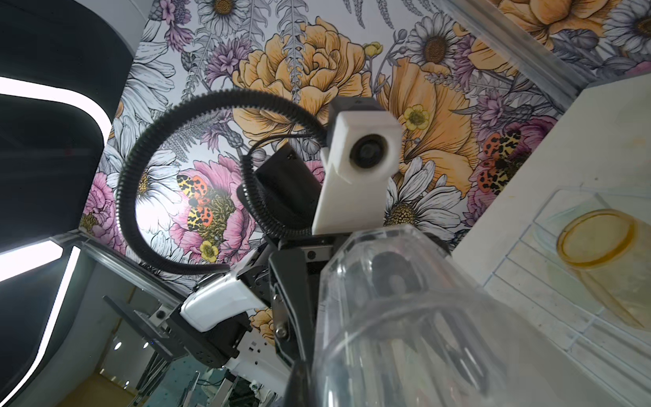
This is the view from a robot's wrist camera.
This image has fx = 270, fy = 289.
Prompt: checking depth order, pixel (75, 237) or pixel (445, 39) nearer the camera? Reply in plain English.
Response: In the comparison between pixel (75, 237) and pixel (445, 39), the closer to the camera is pixel (445, 39).

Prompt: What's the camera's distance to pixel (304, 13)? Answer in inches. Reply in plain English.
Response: From the look of it, pixel (304, 13) is 26.0 in from the camera.

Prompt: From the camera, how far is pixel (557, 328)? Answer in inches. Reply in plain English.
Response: The camera is separated from pixel (557, 328) by 13.6 in.

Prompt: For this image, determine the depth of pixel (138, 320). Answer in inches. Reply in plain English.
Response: The camera sees pixel (138, 320) at a depth of 27.2 in.

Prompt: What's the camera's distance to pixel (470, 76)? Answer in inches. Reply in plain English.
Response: Pixel (470, 76) lies at roughly 25.9 in from the camera.

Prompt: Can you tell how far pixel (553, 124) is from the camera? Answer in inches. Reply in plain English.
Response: The z-distance from the camera to pixel (553, 124) is 26.1 in.

